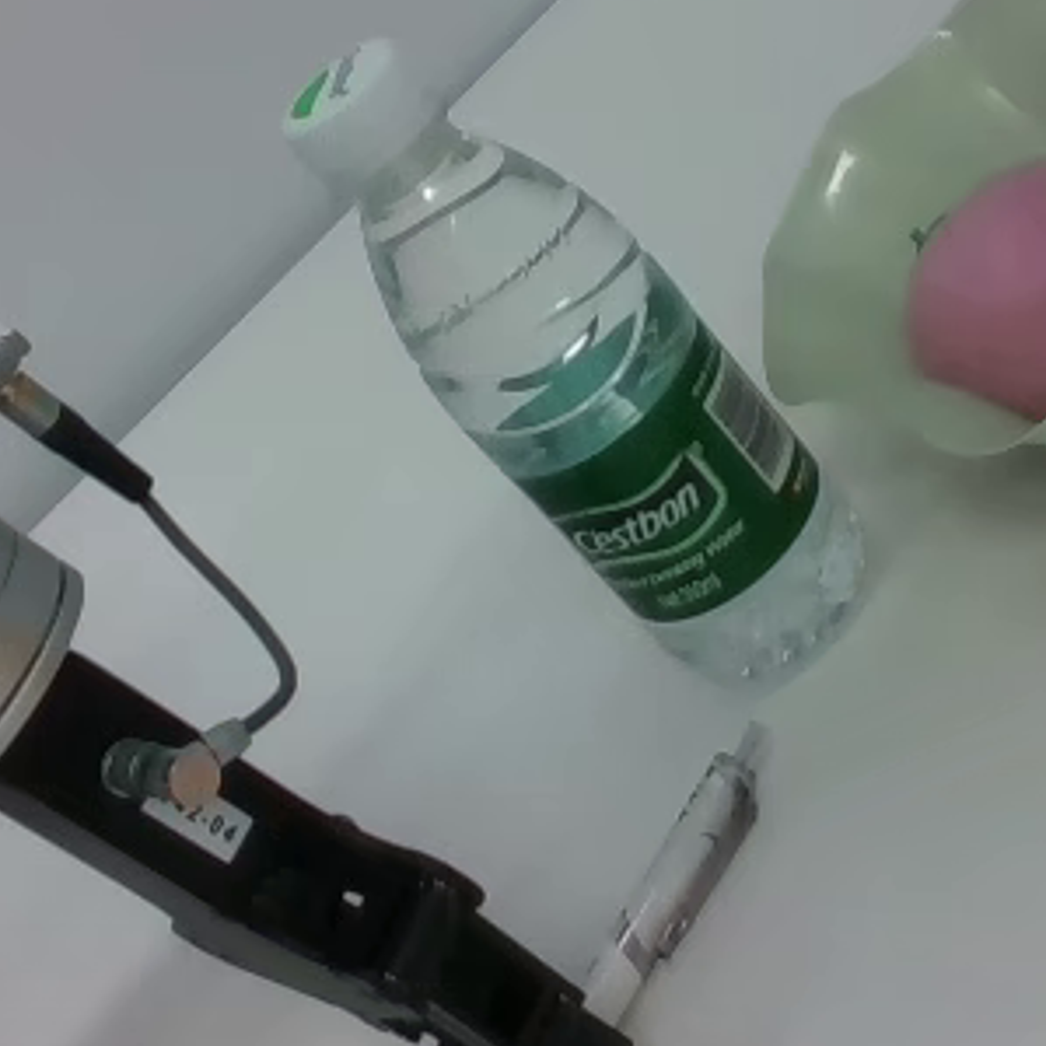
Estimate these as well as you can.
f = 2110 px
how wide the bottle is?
2.2 in
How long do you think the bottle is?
7.1 in
